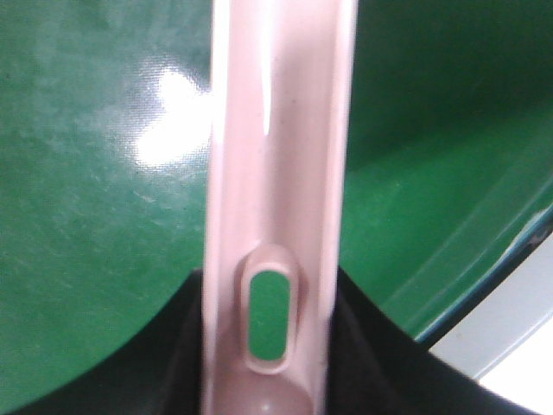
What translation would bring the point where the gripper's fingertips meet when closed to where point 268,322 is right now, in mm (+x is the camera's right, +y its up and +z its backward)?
(2, -42, -108)

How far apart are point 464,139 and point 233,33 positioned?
0.377 feet

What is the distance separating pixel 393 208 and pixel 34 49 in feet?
0.547

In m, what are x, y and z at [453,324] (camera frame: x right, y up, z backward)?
(0.090, -0.065, -0.205)

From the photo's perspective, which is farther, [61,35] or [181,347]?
[61,35]

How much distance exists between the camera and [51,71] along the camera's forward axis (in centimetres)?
18.0

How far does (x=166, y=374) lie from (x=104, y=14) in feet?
0.484

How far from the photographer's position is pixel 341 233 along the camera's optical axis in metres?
0.203

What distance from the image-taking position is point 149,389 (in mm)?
64

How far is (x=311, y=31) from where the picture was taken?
110 mm

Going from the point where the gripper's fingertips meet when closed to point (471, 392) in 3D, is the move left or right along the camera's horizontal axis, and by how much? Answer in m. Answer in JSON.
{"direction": "right", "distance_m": 0.030}

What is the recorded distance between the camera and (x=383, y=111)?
0.175 metres

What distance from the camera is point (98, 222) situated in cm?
21.2

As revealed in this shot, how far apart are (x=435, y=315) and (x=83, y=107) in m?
0.193

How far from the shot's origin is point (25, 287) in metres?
0.237

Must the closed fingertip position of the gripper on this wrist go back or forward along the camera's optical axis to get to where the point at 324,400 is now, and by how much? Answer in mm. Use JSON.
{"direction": "back", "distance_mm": 19}

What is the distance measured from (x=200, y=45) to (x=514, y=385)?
0.193 m

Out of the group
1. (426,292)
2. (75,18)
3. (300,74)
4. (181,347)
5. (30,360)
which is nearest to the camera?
(181,347)

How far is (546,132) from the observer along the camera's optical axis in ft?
0.565

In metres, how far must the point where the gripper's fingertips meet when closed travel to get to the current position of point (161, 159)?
0.097

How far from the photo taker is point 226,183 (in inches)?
4.37

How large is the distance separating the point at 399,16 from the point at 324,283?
0.362 feet

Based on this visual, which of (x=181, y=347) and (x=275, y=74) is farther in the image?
(x=275, y=74)

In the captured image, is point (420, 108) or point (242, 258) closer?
point (242, 258)

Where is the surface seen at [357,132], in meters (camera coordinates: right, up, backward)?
(0.039, 0.023, -0.179)

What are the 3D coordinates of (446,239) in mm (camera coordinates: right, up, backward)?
(84, -23, -198)

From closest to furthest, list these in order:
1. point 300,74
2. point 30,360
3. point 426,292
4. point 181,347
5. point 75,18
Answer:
point 181,347 → point 300,74 → point 75,18 → point 426,292 → point 30,360
